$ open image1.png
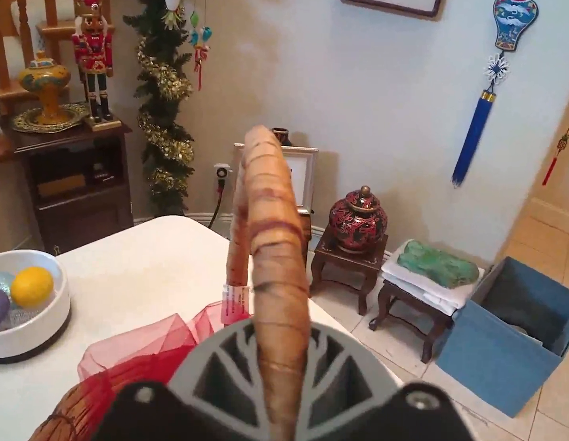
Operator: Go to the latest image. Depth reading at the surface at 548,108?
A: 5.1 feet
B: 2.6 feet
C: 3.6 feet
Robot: C
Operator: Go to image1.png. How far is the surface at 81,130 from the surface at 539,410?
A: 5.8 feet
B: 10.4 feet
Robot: A
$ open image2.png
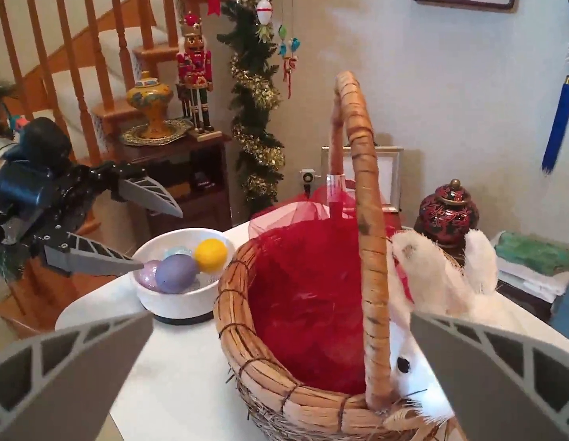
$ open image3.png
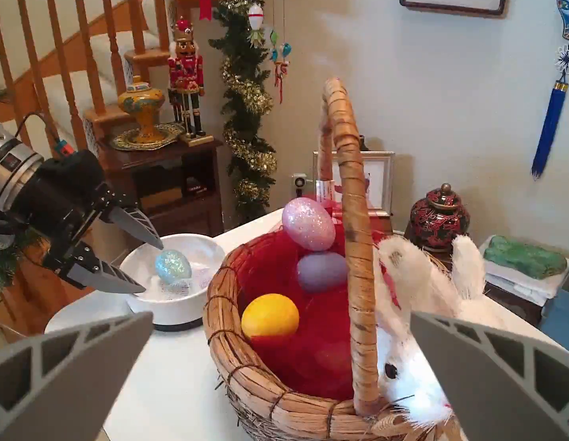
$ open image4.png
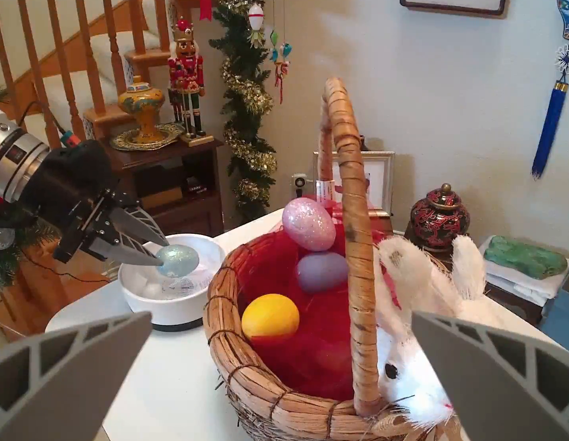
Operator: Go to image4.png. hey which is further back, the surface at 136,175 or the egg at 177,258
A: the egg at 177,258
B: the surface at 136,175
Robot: B
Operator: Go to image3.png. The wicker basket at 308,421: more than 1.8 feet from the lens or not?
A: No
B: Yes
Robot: A
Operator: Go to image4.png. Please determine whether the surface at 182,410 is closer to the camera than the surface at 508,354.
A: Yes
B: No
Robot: B
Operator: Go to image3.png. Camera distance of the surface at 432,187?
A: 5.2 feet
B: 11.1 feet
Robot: A
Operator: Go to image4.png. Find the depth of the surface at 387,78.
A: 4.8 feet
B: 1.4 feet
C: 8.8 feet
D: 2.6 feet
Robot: A
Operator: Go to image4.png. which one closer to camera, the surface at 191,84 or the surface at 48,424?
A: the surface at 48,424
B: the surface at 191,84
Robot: A
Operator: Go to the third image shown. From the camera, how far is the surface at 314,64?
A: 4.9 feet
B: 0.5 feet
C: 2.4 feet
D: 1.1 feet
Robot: A
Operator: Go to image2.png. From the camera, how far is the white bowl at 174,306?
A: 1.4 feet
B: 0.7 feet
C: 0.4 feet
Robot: A
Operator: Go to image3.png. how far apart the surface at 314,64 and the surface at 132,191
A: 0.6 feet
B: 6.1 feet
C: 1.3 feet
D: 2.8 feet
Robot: D
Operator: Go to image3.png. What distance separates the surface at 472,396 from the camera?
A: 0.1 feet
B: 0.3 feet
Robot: B
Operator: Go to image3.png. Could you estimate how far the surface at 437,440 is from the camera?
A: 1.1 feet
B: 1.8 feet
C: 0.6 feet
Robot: A
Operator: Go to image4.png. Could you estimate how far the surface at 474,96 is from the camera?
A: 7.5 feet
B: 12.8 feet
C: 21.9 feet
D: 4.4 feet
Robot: D
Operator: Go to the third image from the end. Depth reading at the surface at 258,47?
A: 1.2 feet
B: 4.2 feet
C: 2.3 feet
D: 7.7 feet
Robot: B
